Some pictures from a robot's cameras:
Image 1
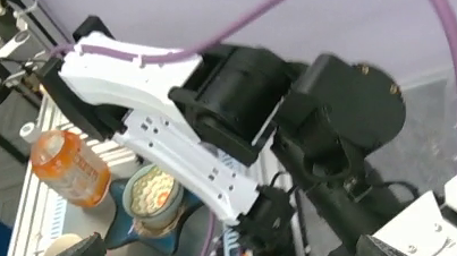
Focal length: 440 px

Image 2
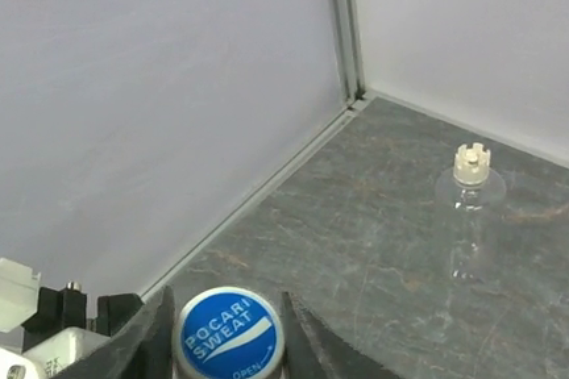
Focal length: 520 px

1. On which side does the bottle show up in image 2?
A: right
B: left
A
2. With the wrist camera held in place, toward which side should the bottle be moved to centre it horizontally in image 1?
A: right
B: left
A
